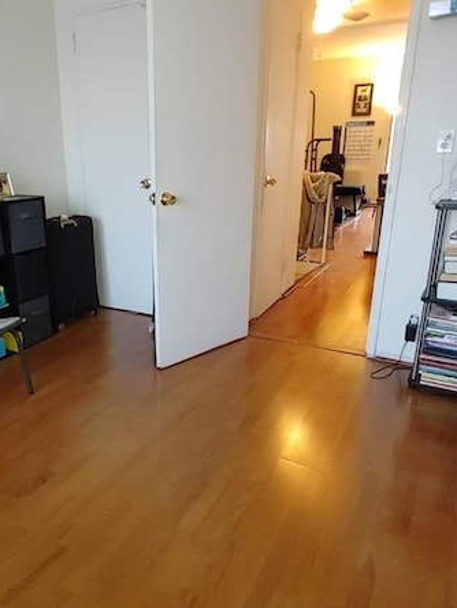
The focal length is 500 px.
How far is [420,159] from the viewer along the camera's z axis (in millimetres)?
2659

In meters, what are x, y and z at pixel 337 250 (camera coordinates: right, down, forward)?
(1.19, -0.61, 6.02)

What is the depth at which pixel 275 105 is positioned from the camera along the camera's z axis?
3434 mm

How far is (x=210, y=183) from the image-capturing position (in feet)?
9.12

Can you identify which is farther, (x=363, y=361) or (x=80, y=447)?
(x=363, y=361)

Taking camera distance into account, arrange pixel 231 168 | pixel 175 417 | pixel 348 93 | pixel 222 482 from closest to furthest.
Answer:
1. pixel 222 482
2. pixel 175 417
3. pixel 231 168
4. pixel 348 93

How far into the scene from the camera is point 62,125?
139 inches

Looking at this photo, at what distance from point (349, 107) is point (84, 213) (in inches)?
235

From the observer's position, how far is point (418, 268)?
2.80 metres

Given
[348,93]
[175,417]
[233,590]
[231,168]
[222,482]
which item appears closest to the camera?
[233,590]

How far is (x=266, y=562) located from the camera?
154cm

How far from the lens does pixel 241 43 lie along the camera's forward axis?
9.01 ft

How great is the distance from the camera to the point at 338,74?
8.13 meters

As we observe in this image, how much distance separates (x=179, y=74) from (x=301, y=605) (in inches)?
90.0

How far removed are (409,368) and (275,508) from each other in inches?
57.0

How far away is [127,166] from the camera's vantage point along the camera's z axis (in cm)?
340

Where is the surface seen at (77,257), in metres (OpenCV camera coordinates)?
(-1.07, -0.32, 3.33)

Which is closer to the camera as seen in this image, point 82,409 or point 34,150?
point 82,409

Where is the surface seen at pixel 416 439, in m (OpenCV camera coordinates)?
(0.76, 0.57, 2.26)

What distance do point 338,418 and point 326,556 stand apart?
838mm

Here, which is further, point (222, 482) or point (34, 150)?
point (34, 150)

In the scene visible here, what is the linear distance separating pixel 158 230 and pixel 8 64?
1.61 m

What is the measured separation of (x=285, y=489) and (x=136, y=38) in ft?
9.32
